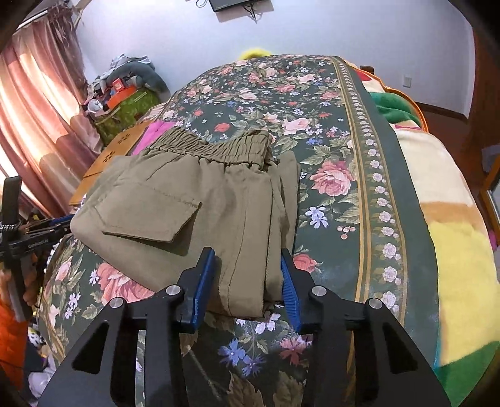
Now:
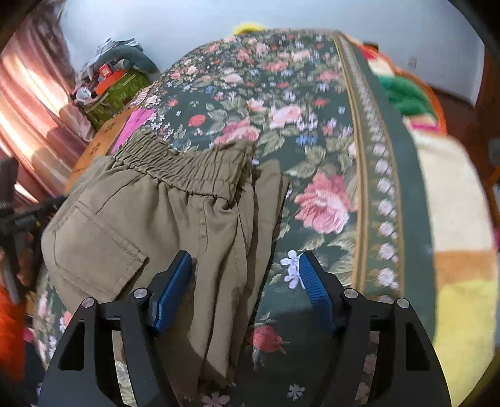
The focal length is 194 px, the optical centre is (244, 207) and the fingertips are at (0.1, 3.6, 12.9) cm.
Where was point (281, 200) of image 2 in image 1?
[299, 178]
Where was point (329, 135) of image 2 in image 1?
[332, 137]
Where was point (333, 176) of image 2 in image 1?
[337, 161]
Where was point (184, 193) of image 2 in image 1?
[222, 164]
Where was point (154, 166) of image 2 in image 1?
[190, 150]
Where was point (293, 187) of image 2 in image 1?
[307, 171]
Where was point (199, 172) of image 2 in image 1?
[232, 150]
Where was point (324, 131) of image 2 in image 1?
[328, 135]
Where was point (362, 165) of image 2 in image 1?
[357, 153]
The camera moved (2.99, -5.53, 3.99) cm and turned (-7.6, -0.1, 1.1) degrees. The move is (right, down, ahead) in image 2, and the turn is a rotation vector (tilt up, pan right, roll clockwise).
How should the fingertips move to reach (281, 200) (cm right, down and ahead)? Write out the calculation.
Same point in image 1: (299, 178)
Lens distortion: small
With the camera's turn undone = (299, 178) rotated by (7.6, 0.1, -1.1) degrees = (300, 150)
Shift in y = 150 - 200 = -50 px
Pixels from centre = 150 - 207 = -57 px
Depth = (focal length × move down - pixels from centre × move ahead) / shift = (194 × (-5.53) - (-57) × 3.99) / (-50) = (-1072.82 - (-227.43)) / (-50) = -845.39 / (-50) = 16.9 cm
Right of the camera = (x - centre x) × depth / focal length = (281 - 244) × 16.9 / 194 = 3.2 cm
Down from the camera = (y - centre y) × depth / focal length = (200 - 207) × 16.9 / 194 = -0.6 cm
Offset = (right, down, depth) - fingertips = (3.2, -0.6, 16.9) - (0.1, 3.6, 12.9) = (3.1, -4.2, 4.0) cm
Is that point where the fingertips would close? no
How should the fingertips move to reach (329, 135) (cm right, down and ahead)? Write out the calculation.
Same point in image 1: (332, 137)
Lens distortion: too large to triangulate
Depth by eye ≈ 19.0 cm
Right of the camera ≈ 9.4 cm
Down from the camera ≈ -8.0 cm
Offset = (right, down, depth) - fingertips = (9.4, -8.0, 19.0) - (0.1, 3.6, 12.9) = (9.3, -11.6, 6.1) cm
Is that point where the fingertips would close? no
